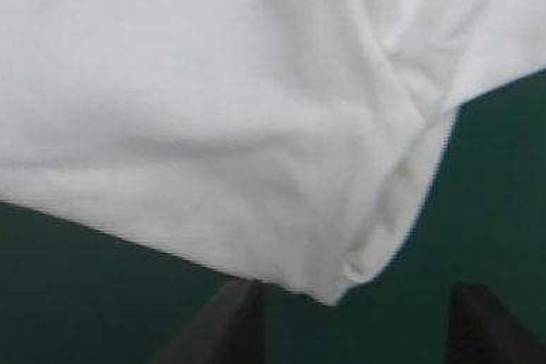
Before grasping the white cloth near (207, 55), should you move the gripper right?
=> no
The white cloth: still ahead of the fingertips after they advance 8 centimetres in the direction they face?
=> no
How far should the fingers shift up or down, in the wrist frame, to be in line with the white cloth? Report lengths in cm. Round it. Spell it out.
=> up by four centimetres
